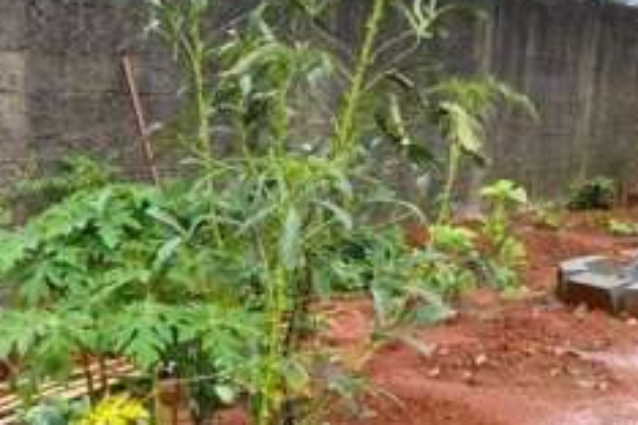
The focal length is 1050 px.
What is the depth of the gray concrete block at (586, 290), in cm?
547.3
